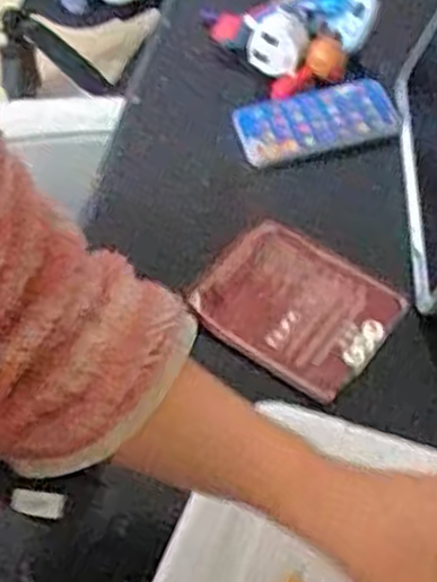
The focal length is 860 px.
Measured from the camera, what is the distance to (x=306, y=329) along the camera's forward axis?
2.268ft

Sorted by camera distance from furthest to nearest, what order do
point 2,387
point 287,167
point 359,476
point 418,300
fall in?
1. point 287,167
2. point 418,300
3. point 359,476
4. point 2,387

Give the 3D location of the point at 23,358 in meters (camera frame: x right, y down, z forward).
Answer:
(-0.090, 0.030, 0.415)

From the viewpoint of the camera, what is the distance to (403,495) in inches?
18.03

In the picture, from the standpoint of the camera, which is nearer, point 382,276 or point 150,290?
point 150,290

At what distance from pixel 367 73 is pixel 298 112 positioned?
95mm

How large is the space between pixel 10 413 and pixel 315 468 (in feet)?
0.505

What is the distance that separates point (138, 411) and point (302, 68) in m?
0.503

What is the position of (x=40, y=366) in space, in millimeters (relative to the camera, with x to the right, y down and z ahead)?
(-82, 34, 416)

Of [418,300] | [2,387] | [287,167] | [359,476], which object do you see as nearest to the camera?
[2,387]

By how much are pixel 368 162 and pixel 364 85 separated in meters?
0.093

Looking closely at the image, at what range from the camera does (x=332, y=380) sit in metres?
0.658

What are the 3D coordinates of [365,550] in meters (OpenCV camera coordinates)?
(0.074, 0.129, 0.441)

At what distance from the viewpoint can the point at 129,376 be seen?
429 mm

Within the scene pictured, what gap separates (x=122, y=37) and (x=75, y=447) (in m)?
1.171

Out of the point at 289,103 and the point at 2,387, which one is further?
the point at 289,103

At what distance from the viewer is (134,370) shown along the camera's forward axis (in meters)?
0.431

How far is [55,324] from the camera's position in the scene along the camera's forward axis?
41.7 cm

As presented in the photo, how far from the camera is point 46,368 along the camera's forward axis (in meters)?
0.416

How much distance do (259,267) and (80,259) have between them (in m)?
0.303

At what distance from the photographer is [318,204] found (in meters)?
0.759

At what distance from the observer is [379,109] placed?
0.793 meters

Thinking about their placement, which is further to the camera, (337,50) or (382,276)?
(337,50)
